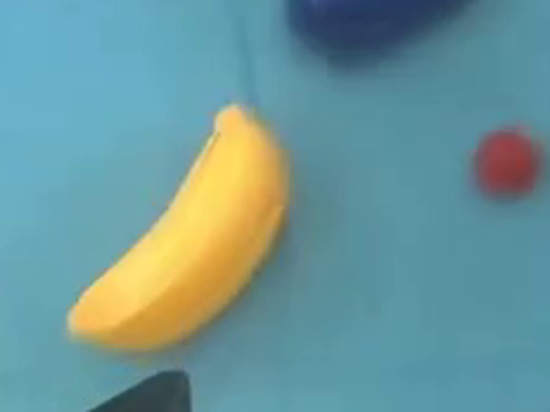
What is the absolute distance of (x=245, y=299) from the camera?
0.267m

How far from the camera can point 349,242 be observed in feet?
0.870

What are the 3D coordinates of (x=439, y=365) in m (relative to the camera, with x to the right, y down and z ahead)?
(0.055, 0.053, 0.249)

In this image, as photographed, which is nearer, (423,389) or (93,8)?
(423,389)

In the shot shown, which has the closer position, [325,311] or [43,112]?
[325,311]

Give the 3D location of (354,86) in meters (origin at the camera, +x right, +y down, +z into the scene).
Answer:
(0.029, -0.042, 0.278)

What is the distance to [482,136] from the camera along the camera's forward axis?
0.265 metres

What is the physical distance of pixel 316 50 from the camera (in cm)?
28.4

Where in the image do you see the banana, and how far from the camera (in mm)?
(190, 233), 248 mm

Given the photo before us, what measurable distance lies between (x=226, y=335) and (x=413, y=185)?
0.083 metres

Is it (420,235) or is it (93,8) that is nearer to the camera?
(420,235)

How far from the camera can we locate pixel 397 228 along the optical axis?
0.263m

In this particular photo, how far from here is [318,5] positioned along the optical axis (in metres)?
0.263

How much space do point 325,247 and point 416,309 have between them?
38 mm

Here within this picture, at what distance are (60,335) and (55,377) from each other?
0.049 ft

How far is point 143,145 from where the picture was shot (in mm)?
289

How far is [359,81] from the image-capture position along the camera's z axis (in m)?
0.279
